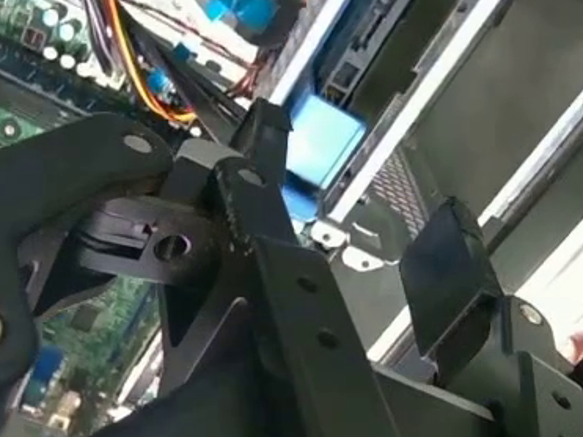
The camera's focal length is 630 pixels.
Looking at this photo, what's the depth of the spot at pixel (x=230, y=164)? Answer in a sentence.
Relative to the camera, the spot at pixel (x=230, y=164) sits at a depth of 11.3 centimetres.
Give me the depth of the spot at pixel (x=450, y=41). Answer in a sentence.
Along the camera's viewing axis, the spot at pixel (x=450, y=41) is 19.0 centimetres out.
What depth does the camera see the spot at pixel (x=443, y=102) at? Answer in a sentence.
From the look of it, the spot at pixel (x=443, y=102) is 34.5 centimetres from the camera.
Depth difference? the spot at pixel (x=27, y=87) vs. the spot at pixel (x=87, y=126). Answer in a sentence.
Along the depth axis, the spot at pixel (x=27, y=87) lies beyond the spot at pixel (x=87, y=126) by 21.8 centimetres.
which is nearer, the spot at pixel (x=354, y=41) or the spot at pixel (x=21, y=209)
Answer in a sentence.
Of the spot at pixel (x=21, y=209) and the spot at pixel (x=354, y=41), the one nearer the lens is the spot at pixel (x=21, y=209).
